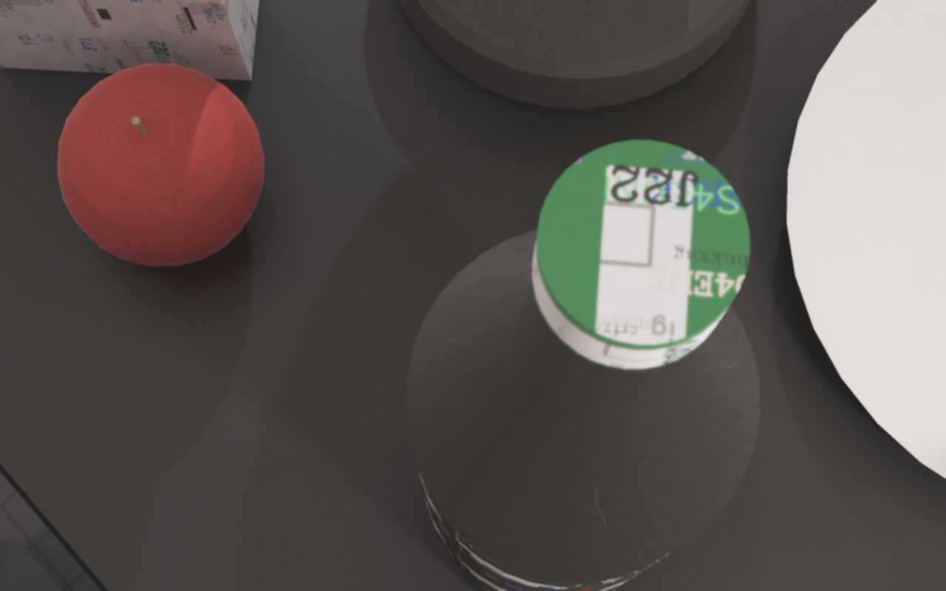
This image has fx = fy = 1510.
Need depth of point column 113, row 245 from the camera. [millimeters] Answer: 484
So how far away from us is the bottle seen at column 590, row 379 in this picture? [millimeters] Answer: 239
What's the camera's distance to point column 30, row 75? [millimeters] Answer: 541
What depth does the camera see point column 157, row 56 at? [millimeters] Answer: 523
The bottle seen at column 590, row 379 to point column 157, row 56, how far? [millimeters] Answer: 326
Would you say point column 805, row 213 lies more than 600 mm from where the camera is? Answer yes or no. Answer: No.
